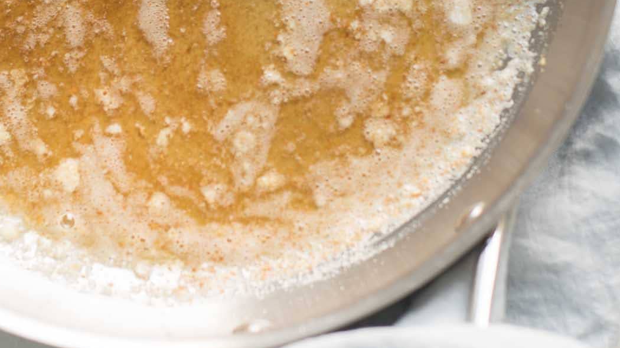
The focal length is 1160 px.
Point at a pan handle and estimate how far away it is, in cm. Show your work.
Position in the image: (490, 273)
Edges: (479, 327), (510, 208)
Apparent size = sqrt((510 - 479)^2 + (327 - 208)^2) = 123 px
Actual size ≈ 4.0 cm
Depth = focal length * actual size / apparent size = 1160 * 4.0 / 123 = 37.7 cm
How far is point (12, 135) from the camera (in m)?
0.434
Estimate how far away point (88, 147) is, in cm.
43.0
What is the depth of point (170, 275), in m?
0.426
